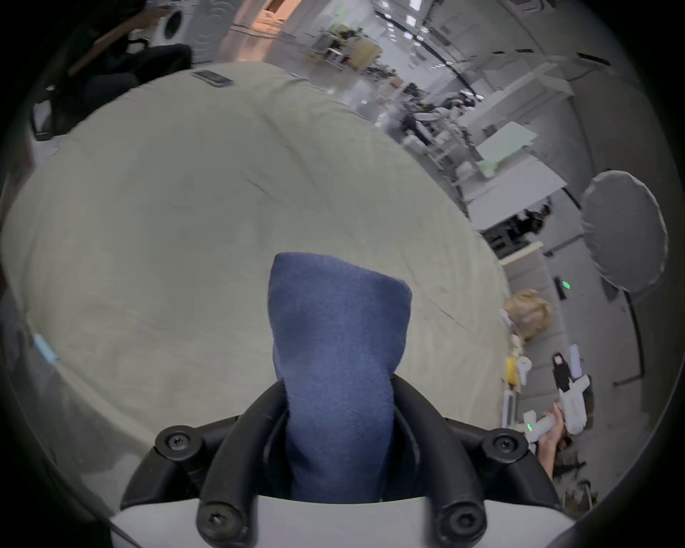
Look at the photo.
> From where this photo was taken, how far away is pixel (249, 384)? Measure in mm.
194 millimetres
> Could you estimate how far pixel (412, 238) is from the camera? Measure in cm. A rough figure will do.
51 centimetres
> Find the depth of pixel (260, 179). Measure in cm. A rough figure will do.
30 centimetres
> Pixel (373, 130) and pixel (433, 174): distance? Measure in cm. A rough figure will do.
268 centimetres
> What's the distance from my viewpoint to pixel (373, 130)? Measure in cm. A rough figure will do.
74 centimetres
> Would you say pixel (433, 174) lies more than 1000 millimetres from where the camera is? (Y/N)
Y
